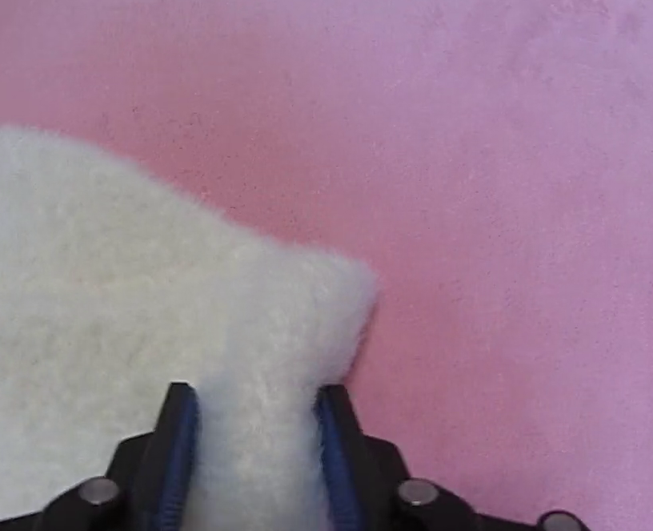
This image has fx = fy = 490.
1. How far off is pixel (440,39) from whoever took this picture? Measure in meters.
0.203 m from the camera.
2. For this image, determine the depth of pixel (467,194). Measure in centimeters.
Estimated at 15.6 cm.
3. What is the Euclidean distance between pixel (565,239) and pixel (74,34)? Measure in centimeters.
About 25.4 cm apart.
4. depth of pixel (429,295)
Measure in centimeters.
The camera is 13.8 cm from pixel (429,295).
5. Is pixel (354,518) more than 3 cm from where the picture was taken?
yes
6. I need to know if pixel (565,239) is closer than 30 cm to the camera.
yes
